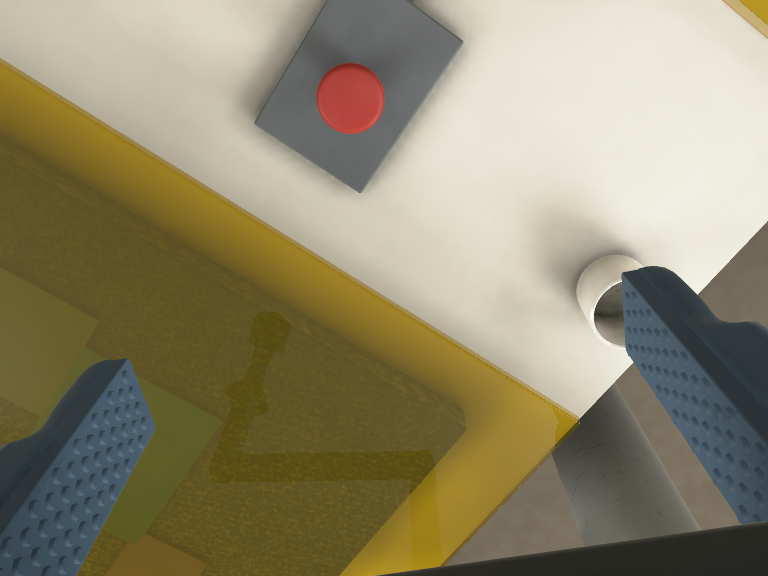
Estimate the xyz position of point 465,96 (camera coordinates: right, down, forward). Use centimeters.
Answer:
(6.4, -15.1, 52.6)

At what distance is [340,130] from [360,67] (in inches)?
1.63

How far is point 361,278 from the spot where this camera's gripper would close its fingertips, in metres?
0.437

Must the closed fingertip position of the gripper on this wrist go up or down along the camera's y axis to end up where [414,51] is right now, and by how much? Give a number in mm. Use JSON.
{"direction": "up", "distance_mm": 190}

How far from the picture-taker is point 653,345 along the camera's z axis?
12.9cm

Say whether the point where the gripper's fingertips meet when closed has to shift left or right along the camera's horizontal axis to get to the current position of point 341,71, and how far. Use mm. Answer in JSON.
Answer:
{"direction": "left", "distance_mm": 25}

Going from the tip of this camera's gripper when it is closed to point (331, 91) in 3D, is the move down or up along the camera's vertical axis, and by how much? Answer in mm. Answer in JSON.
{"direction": "up", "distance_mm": 140}

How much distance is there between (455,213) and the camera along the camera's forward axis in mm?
564

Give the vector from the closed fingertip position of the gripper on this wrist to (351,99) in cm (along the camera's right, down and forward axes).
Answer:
(-1.9, -13.5, 27.4)

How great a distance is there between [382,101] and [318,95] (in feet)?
0.134

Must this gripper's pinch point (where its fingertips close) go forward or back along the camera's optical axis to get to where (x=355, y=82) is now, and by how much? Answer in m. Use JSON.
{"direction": "forward", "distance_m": 0.270}

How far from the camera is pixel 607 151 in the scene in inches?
21.34

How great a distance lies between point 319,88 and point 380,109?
0.134ft

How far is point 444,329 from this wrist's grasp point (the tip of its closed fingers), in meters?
0.460

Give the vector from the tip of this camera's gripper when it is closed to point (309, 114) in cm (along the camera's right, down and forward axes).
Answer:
(-5.6, -14.8, 36.3)

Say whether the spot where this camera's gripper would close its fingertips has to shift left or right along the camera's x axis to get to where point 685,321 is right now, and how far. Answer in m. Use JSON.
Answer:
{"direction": "right", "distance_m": 0.056}

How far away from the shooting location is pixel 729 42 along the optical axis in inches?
20.02

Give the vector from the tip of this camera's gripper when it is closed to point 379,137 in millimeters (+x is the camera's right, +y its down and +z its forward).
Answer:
(-2, -132, 369)

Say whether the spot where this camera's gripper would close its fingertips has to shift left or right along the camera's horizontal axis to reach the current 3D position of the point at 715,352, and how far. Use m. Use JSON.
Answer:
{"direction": "right", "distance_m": 0.056}

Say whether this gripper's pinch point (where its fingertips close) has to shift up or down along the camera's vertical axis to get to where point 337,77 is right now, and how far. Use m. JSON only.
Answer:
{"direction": "up", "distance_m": 0.147}
